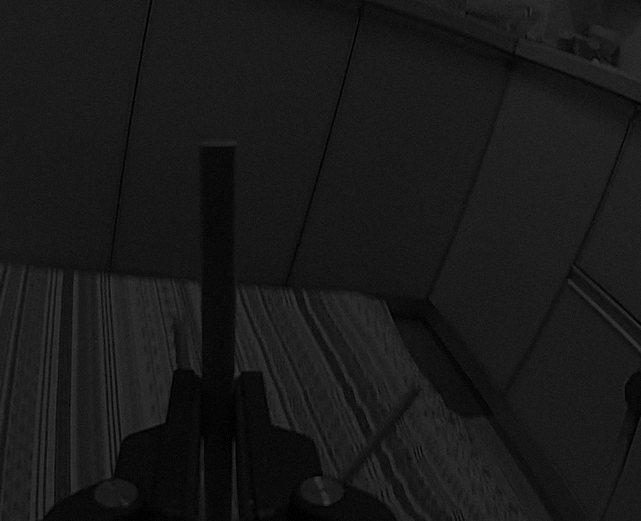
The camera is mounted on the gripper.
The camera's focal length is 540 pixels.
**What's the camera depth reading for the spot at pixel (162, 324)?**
21.8 inches

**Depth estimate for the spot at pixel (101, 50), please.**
33.4 inches

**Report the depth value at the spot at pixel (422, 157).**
48.2 inches

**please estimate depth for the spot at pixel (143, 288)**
23.5 inches

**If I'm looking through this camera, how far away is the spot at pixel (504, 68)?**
46.6 inches

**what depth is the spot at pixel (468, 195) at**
52.4 inches

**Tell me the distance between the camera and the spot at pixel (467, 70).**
45.2 inches

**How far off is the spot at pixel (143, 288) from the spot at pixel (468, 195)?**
37.6 inches

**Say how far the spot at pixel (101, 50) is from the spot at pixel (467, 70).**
30.9 inches

